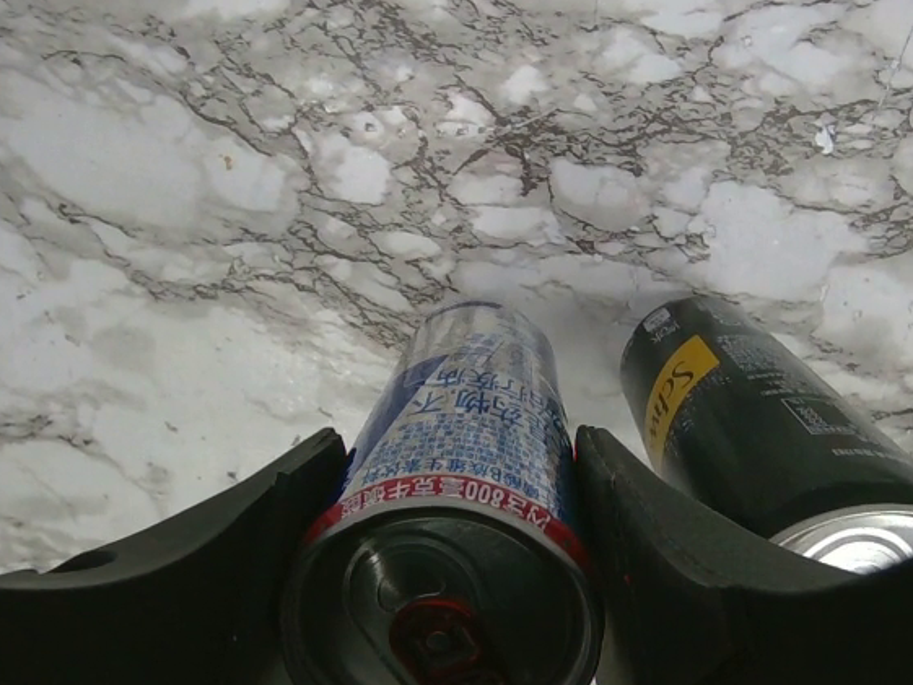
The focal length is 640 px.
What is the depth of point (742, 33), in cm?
22.1
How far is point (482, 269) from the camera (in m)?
0.25
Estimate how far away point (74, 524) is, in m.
0.30
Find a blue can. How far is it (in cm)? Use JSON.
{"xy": [441, 615], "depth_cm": 9.9}
